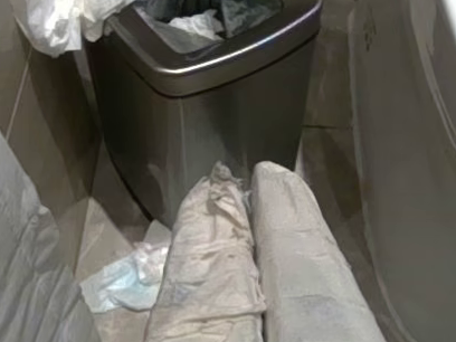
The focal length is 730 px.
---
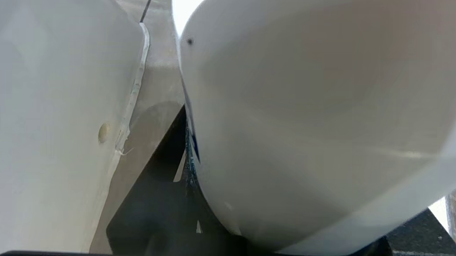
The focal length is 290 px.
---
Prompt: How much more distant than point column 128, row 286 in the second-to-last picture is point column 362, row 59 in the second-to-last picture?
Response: Around 12.6 cm deeper.

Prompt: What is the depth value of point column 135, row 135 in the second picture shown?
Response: The depth is 26.2 cm.

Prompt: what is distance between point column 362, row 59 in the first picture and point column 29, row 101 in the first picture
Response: It comes to 45.4 cm.

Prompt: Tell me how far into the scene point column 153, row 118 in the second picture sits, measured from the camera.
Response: Estimated at 26.5 cm.

